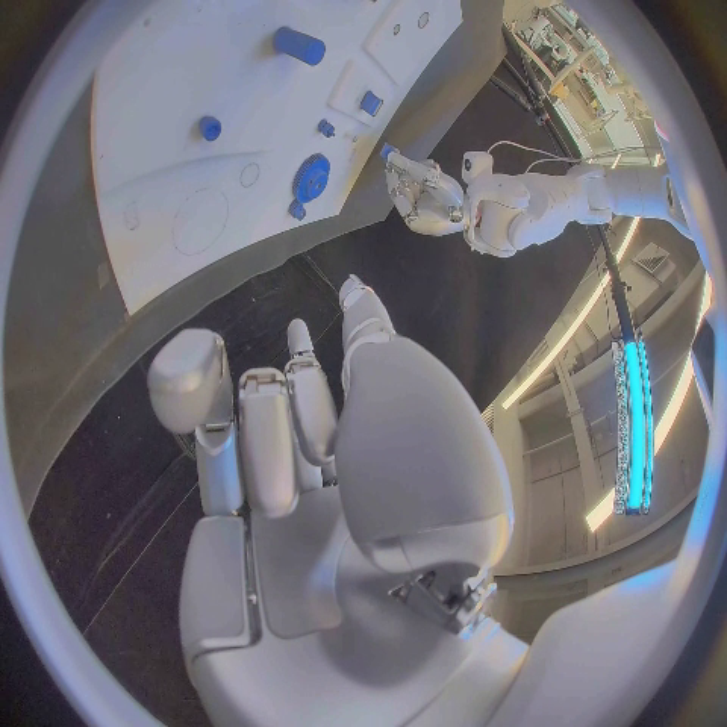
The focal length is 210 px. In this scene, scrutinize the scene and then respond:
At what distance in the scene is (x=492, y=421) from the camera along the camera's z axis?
74.52 inches

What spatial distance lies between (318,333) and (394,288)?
424 millimetres

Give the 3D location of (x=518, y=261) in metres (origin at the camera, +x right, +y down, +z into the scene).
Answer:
(0.832, -0.419, 0.801)

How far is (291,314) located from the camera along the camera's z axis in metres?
0.778

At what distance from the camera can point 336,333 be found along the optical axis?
0.872 metres

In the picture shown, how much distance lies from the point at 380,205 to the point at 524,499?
2967 mm

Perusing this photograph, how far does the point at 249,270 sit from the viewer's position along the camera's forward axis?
0.286 m

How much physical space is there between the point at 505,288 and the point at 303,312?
1.003 meters

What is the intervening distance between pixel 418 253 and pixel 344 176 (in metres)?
0.692

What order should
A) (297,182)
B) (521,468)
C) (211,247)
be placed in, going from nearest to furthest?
(211,247), (297,182), (521,468)

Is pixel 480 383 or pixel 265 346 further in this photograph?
pixel 480 383

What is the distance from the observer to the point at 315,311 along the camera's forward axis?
0.853 m

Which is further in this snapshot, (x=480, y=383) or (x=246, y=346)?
(x=480, y=383)

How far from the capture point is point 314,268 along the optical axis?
0.888 meters

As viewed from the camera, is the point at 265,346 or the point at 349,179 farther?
the point at 265,346

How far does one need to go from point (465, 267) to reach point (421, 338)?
0.370 metres

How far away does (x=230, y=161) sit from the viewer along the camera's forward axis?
5.09 inches

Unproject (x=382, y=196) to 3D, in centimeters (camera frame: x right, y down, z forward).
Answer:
(7.8, -39.9, 52.8)

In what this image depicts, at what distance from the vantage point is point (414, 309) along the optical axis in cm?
99.9

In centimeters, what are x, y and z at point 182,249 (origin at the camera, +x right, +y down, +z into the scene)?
(-17.4, -9.1, 14.7)

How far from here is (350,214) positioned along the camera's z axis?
45.9 centimetres

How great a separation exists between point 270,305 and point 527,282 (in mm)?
1265

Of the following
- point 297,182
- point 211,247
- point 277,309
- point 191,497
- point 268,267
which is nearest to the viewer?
point 211,247
